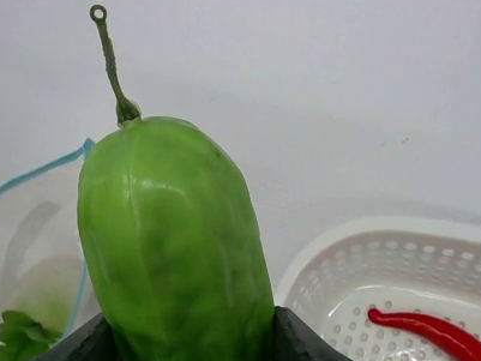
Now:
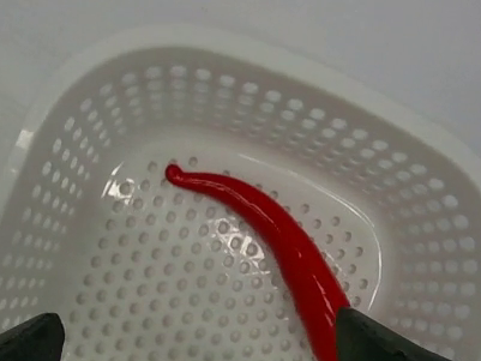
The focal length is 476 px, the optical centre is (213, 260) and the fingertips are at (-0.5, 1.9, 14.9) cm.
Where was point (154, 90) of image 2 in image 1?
[357, 258]
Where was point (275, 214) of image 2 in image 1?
[466, 341]
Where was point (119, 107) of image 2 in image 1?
[331, 272]
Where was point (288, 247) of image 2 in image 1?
out of view
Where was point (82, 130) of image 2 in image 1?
[308, 292]
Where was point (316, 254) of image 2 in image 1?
out of view
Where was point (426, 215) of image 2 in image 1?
out of view
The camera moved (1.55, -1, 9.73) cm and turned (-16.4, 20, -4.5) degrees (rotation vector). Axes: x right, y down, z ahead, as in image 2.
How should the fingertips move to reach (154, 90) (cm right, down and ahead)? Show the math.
Same point in image 1: (357, 258)
Lens distortion: small
Corrected for the turn = (357, 258) rotated by (16.4, -20, 4.5) degrees = (193, 125)
Shift in x = 193 − 154 = 39 px
Pixels from centre = 193 − 213 = -20 px
Depth = (focal length × move right − pixels from centre × move ahead) / shift = (476 × 1.55 − (-20) × 9.73) / 39 = (737.8 − (-194.6)) / 39 = 932.4 / 39 = 23.9 cm
Right of the camera = (x − centre x) × depth / focal length = (154 − 213) × 23.9 / 476 = -3.0 cm
Down from the camera = (y − centre y) × depth / focal length = (90 − 260) × 23.9 / 476 = -8.5 cm
Offset = (right, down, depth) − fingertips = (-3.0, -8.5, 23.9) − (-0.5, 1.9, 14.9) = (-2.5, -10.4, 9.0) cm
Between the fingers? no
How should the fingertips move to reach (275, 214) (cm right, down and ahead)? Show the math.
Same point in image 1: (466, 341)
Lens distortion: small
Corrected for the turn = (466, 341) rotated by (16.4, -20, 4.5) degrees = (277, 212)
Shift in x = 277 − 275 = 2 px, too small to triangulate
Depth ≈ 27.3 cm
Right of the camera = (x − centre x) × depth / focal length = (275 − 213) × 27.3 / 476 = 3.6 cm
Down from the camera = (y − centre y) × depth / focal length = (214 − 260) × 27.3 / 476 = -2.6 cm
Offset = (right, down, depth) − fingertips = (3.6, -2.6, 27.3) − (-0.5, 1.9, 14.9) = (4.1, -4.5, 12.4) cm
Between the fingers? no
